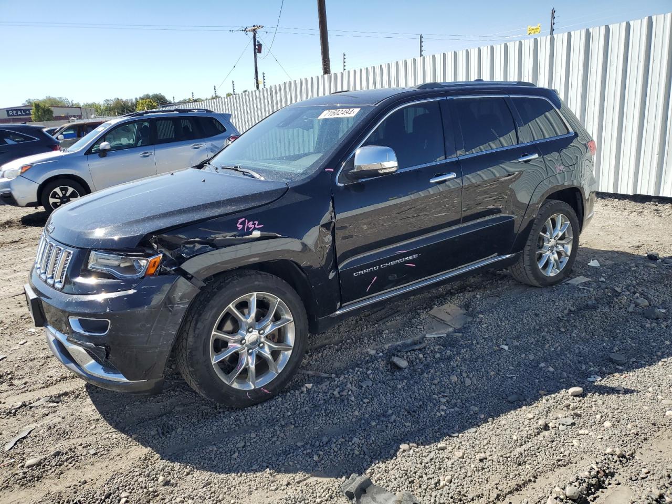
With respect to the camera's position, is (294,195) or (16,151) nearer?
(294,195)

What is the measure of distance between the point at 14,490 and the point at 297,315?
1.76 metres

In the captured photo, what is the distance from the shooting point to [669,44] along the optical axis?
7.36 meters

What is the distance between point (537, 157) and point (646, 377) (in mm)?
2072

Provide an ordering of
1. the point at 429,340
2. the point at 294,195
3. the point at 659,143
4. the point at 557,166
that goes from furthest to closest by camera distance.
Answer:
the point at 659,143, the point at 557,166, the point at 429,340, the point at 294,195

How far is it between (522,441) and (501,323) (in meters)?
1.57

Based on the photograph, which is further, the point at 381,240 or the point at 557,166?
the point at 557,166

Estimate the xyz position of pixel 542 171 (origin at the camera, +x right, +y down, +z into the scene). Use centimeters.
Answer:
(187, -73, 457)

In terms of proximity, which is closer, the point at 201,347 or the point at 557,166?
the point at 201,347

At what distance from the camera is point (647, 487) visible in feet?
7.94

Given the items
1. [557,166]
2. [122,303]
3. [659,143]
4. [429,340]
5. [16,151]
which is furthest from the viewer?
[16,151]

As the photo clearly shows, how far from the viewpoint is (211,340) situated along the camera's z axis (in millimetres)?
2945

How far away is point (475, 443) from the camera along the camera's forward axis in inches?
110

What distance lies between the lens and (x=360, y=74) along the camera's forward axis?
1216 centimetres

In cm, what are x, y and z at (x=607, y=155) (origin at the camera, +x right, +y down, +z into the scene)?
(457, -162, 845)

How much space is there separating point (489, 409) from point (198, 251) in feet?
6.56

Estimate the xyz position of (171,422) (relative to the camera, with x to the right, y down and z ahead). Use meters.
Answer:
(-1.02, 1.06, 3.11)

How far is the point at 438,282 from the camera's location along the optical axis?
402cm

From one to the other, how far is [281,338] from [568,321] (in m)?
2.52

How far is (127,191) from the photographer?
3.57 meters

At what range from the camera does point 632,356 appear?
3.66 m

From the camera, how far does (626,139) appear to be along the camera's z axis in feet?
26.7

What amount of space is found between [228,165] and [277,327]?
1.53 m
